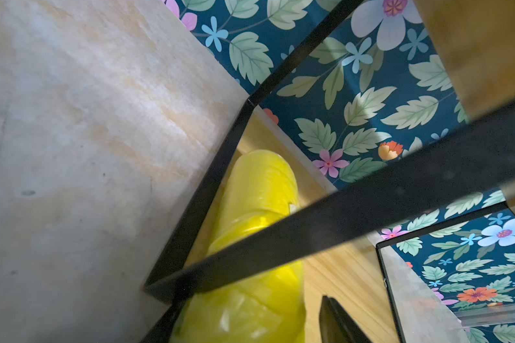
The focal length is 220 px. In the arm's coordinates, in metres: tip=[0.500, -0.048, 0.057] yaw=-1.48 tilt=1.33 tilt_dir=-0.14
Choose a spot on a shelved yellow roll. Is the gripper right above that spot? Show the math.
Shelved yellow roll: at (238, 333)
Spot straight below the gripper: (259, 308)
Offset right in the picture ≈ -0.022 m
Offset up in the picture ≈ -0.014 m
Picture right, in the arm's axes = (cos(yaw), sin(yaw)) = (cos(-1.48), sin(-1.48)) = (0.091, -0.996)
Picture up, in the arm's axes = (-sin(yaw), cos(yaw)) = (0.996, 0.091)
Move = offset right · picture right + offset up · picture up = -0.022 · (0.091, -0.996) + (-0.014) · (0.996, 0.091) = (-0.016, 0.021) m
New position = tip + move = (0.500, -0.048) + (-0.016, 0.021) = (0.484, -0.027) m
Length of the move = √((-0.016)² + 0.021²) = 0.026 m
Lined up (within 0.02 m)? 0.026 ≥ 0.02, so no
